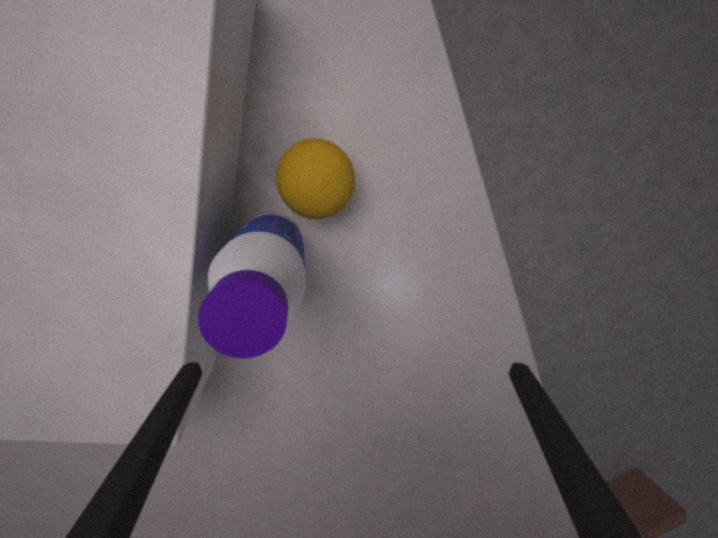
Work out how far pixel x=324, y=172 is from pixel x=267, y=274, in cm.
8
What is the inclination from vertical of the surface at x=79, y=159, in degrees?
90
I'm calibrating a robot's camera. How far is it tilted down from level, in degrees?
71
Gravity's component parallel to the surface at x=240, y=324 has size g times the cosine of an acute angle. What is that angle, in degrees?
90
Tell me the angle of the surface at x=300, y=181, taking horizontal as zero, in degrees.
25
